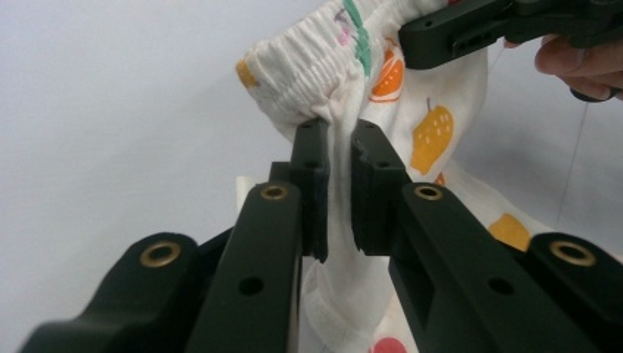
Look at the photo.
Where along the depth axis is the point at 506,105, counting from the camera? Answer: The point at 506,105 sits about 27.1 centimeters away.
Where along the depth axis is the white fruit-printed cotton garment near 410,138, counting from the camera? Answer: The white fruit-printed cotton garment near 410,138 sits about 14.5 centimeters away.
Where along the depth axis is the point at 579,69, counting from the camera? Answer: The point at 579,69 sits about 13.4 centimeters away.
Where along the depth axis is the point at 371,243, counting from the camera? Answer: The point at 371,243 sits about 8.9 centimeters away.
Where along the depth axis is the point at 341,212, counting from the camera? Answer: The point at 341,212 sits about 10.3 centimeters away.
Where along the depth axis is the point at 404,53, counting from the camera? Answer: The point at 404,53 sits about 13.1 centimeters away.
